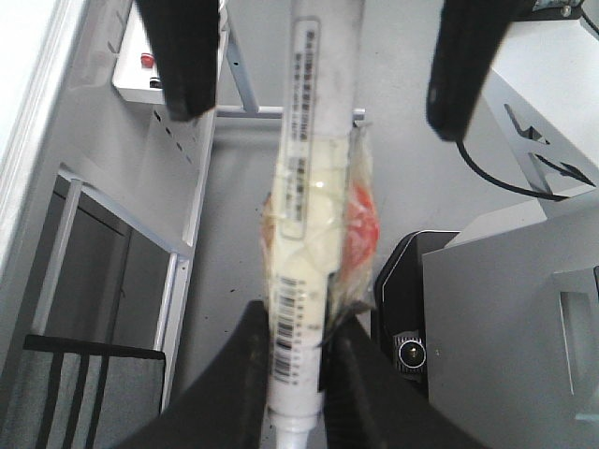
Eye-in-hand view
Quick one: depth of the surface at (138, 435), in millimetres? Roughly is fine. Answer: 62 millimeters
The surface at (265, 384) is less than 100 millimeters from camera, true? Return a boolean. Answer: true
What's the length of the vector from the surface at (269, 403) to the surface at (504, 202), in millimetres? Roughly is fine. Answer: 1125 millimeters
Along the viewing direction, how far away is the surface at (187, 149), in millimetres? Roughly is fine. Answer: 677 millimeters
